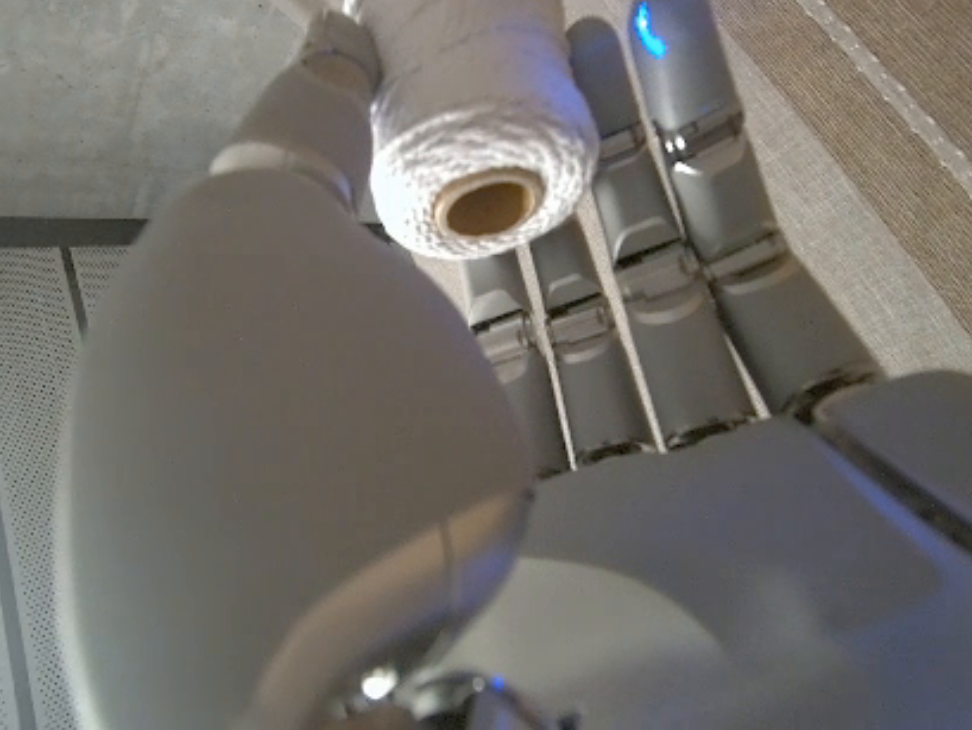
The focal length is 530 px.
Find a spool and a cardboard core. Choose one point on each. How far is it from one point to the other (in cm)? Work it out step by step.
Spool: at (464, 74), depth ≈ 10.3 cm
Cardboard core: at (481, 210), depth ≈ 12.1 cm
Offset in the image plane ≈ 2.1 cm
Depth offset = 12.1 - 10.3 = 1.8 cm
Distance = sqrt(offset in the image plane^2 + depth offset^2) = sqrt(2.1^2 + 1.8^2) = 2.8 cm
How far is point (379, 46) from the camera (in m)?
0.115
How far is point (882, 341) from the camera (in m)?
0.404
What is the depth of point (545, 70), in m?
0.106
